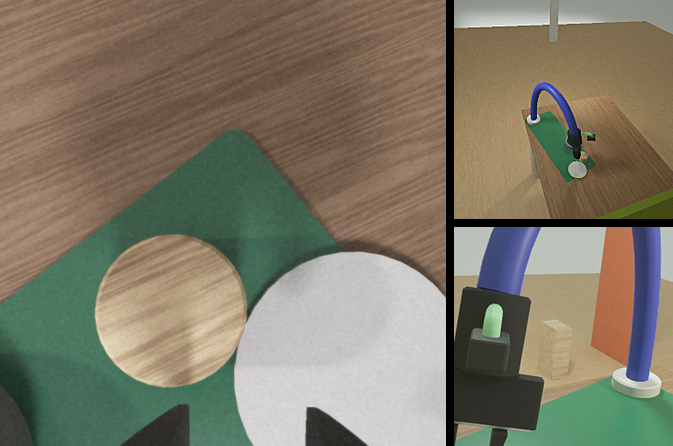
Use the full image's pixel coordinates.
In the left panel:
> The coaster at (354, 355) and the cylinder at (171, 310): which of them is farther from the lens?
coaster
> I'd like the distance from the camera to point (162, 89). Measure in inches.
7.7
> depth from camera for point (208, 58)
Measure in inches.
7.8
> What is the distance between the camera and point (225, 160)? Measure in inches.
7.6
